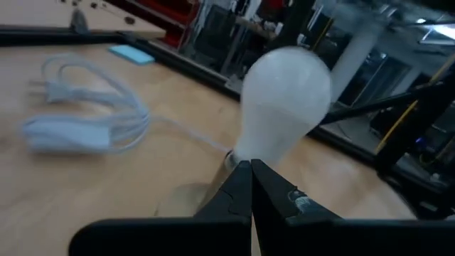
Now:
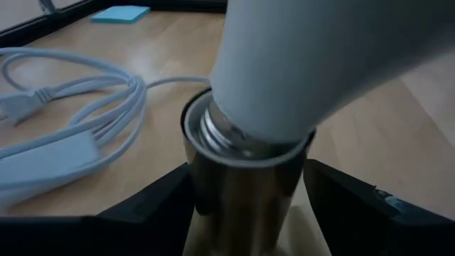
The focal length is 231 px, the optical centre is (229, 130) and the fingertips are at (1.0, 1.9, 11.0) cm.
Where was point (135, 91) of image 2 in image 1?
[145, 118]
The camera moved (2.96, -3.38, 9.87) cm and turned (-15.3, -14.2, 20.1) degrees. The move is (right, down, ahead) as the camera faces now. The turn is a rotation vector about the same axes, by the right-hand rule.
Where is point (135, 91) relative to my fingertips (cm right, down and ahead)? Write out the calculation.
In image 1: (145, 118)
Lens distortion: small
Without the rotation = (145, 118) rotated by (15.3, 14.2, -20.1) degrees = (193, 77)
Parallax in x = 193 - 135 = 58 px
Pixels from centre = 193 - 229 = -36 px
Depth = (focal length * move right - pixels from centre * move ahead) / parallax = (231 * 2.96 - (-36) * 9.87) / 58 = (683.76 - (-355.32)) / 58 = 1039.08 / 58 = 17.9 cm
Right of the camera = (x - centre x) * depth / focal length = (135 - 229) * 17.9 / 231 = -7.3 cm
Down from the camera = (y - centre y) * depth / focal length = (91 - 130) * 17.9 / 231 = -3.0 cm
From the fingertips = (right, down, depth) - fingertips = (-7.3, -3.0, 17.9) - (1.0, 1.9, 11.0) = (-8.3, -4.9, 6.9) cm
Between the fingers? no
